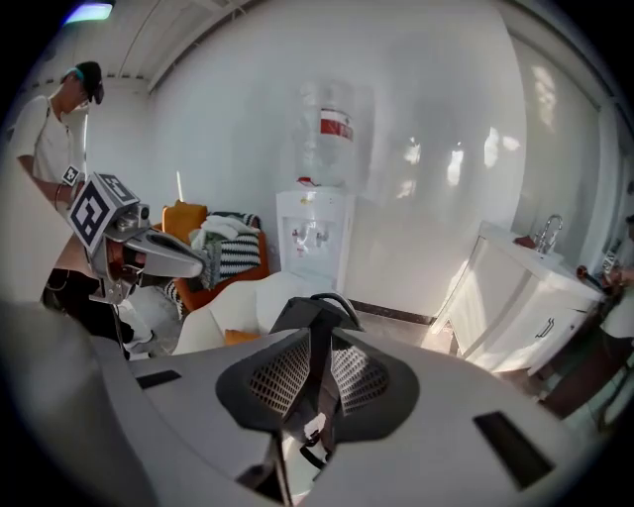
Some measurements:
farther item, the surface at (375, 150) vs the surface at (352, 276):
The surface at (352, 276).
distant one of the surface at (367, 237), the surface at (216, 211):
The surface at (216, 211).
depth order the surface at (203, 169) vs the surface at (387, 174) - farther:
The surface at (203, 169).
est. distance the surface at (375, 150) to the surface at (387, 174):
0.13 meters.
sensor-to-surface at (358, 210) distance:
0.77 meters.
point-to-point distance the surface at (203, 169)–the surface at (358, 210):
1.38 meters.
